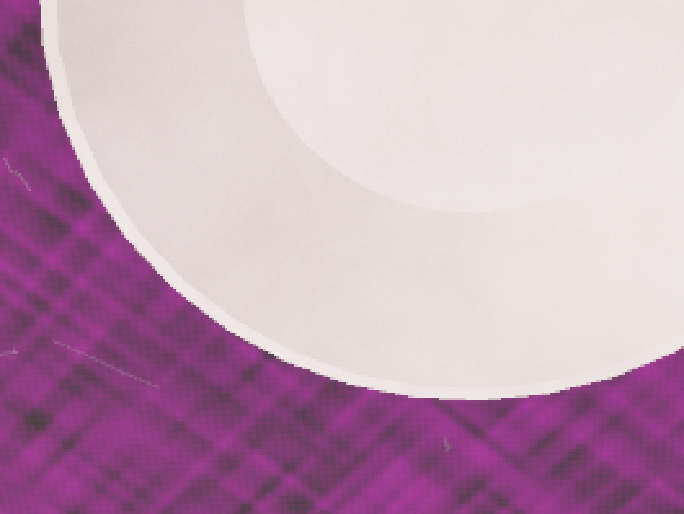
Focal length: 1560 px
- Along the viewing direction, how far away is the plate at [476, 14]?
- 32.2cm
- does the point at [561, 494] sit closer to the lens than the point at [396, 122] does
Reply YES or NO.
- NO
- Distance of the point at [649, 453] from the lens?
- 37.9cm
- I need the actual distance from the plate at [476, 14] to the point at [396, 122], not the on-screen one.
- 2.9cm
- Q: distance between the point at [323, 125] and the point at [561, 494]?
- 11.7cm
